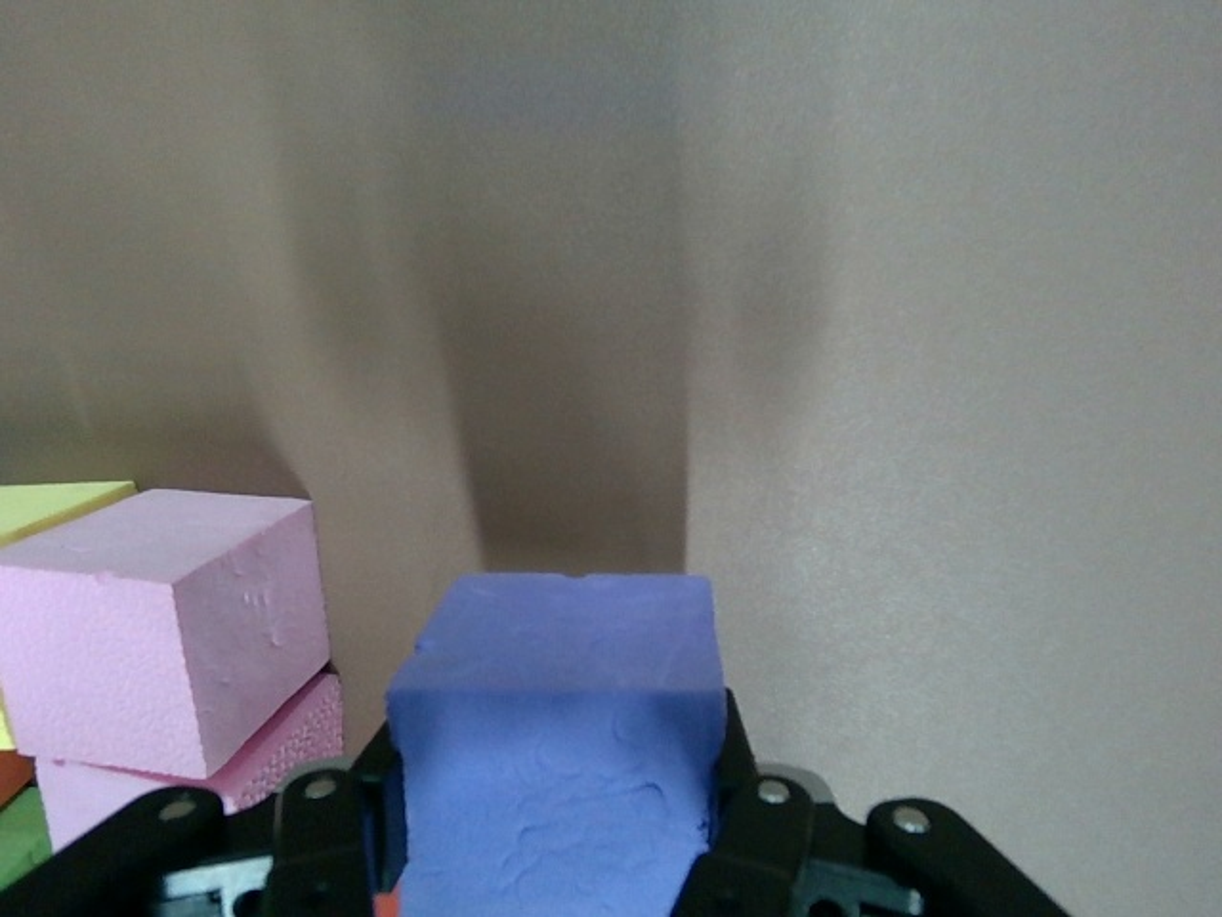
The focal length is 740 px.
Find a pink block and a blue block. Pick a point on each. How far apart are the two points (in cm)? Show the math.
Pink block: at (163, 616), depth ≈ 18.7 cm
Blue block: at (558, 702), depth ≈ 12.3 cm
Difference in the image plane ≈ 10.6 cm
Depth difference = 18.7 - 12.3 = 6.4 cm
Total distance = sqrt(difference in the image plane^2 + depth difference^2) = sqrt(10.6^2 + 6.4^2) = 12.4 cm
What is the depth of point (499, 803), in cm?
12.5
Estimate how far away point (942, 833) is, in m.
0.103
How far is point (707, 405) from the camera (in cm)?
21.0
